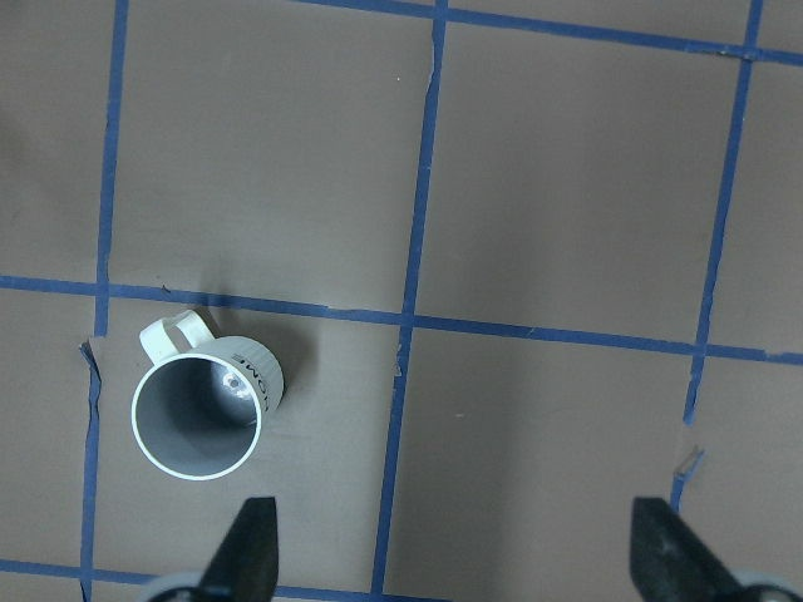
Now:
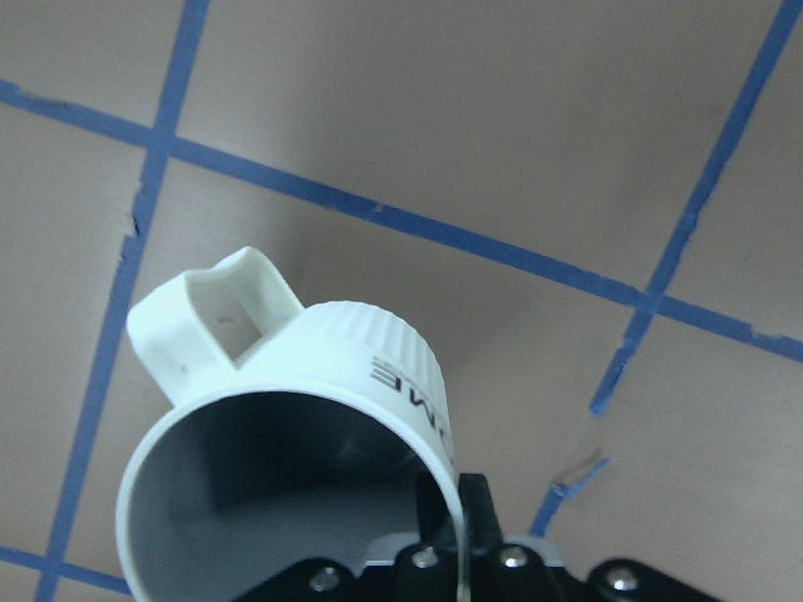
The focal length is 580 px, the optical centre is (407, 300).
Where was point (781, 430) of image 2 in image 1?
out of view
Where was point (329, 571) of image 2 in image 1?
on the gripper
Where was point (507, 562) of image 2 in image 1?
on the gripper
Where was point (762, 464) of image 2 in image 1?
out of view
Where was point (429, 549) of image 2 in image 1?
on the gripper
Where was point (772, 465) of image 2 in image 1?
out of view
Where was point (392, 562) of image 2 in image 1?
on the gripper
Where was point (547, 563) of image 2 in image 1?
on the gripper
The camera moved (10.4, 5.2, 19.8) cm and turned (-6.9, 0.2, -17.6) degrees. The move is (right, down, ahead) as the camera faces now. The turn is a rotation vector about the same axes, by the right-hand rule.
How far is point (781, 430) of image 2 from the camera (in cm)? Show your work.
In image 1: out of view, so can't triangulate
Estimated depth ≈ 29.6 cm
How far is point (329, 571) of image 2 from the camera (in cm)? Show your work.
In image 1: it moves with the camera, so can't triangulate
Estimated depth ≈ 10.6 cm
